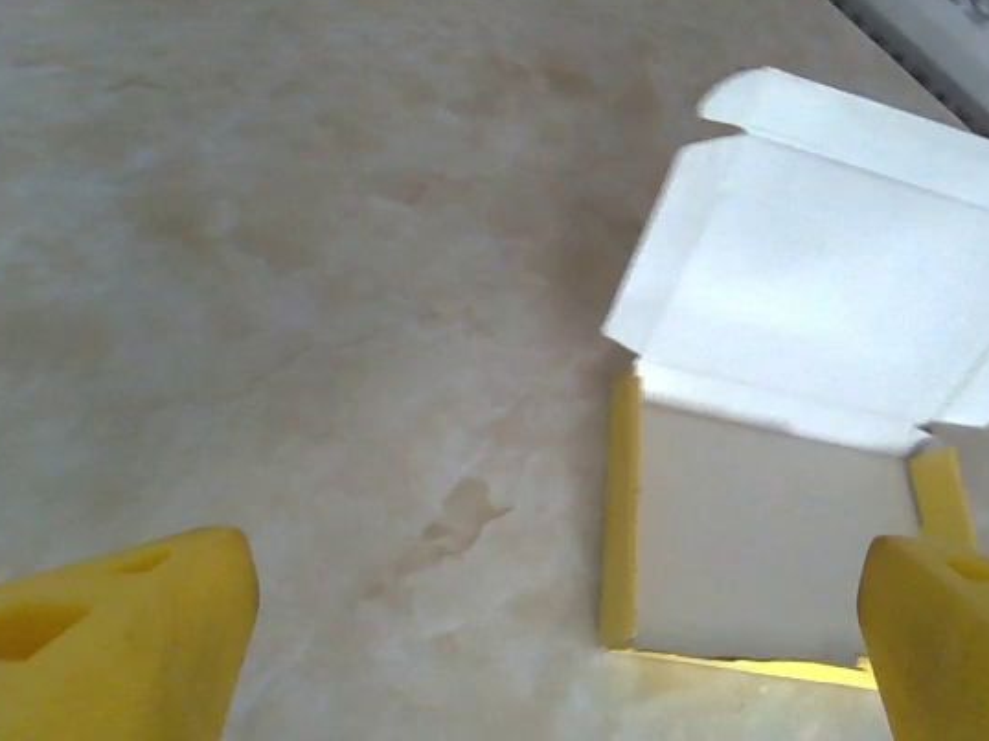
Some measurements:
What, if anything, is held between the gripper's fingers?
Nothing appears to be held.

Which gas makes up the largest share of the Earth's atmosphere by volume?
Nitrogen.

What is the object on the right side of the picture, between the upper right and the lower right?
An open cardboard box.

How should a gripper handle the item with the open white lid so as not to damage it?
It should be grasped gently by a side wall, as thin card bends and crushes easily.

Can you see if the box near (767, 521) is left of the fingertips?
no

